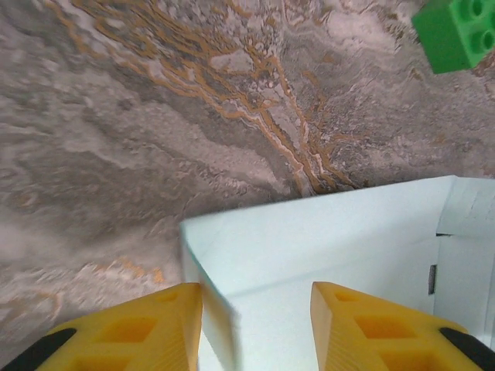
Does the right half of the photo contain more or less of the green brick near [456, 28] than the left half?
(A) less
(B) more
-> (B) more
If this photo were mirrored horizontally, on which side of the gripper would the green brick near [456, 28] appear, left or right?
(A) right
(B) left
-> (B) left
